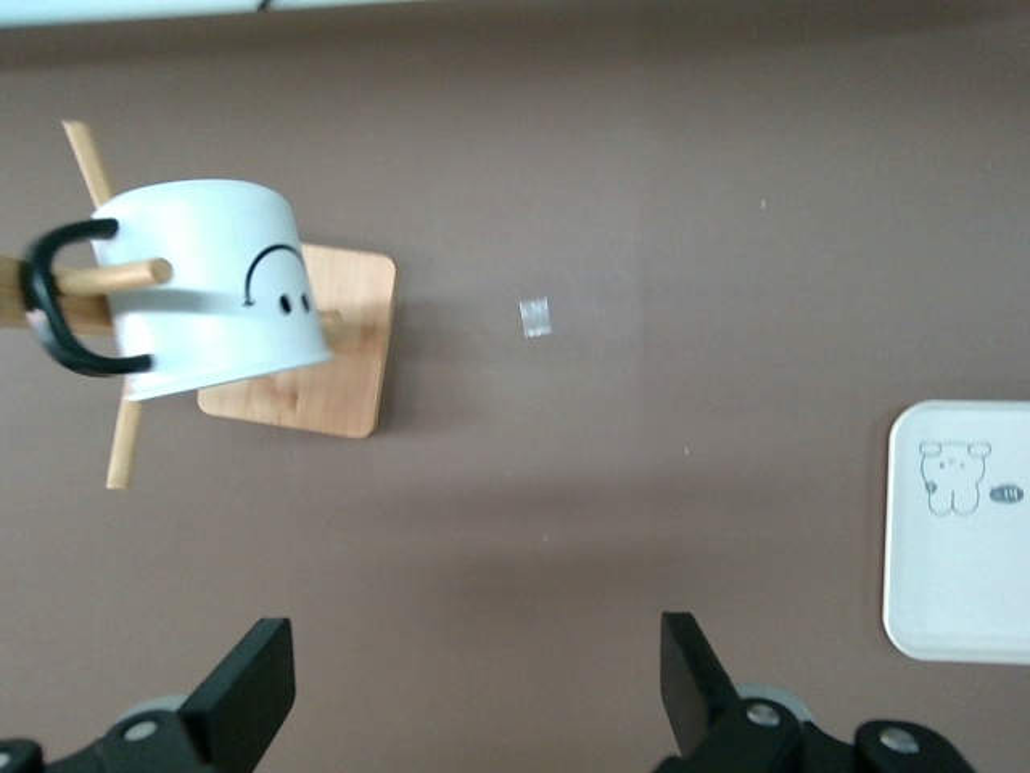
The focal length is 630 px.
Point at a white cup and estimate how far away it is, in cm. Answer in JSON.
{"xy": [234, 318], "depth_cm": 25.5}
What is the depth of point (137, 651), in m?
0.57
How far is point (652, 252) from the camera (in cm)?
53.4
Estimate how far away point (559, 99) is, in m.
0.53
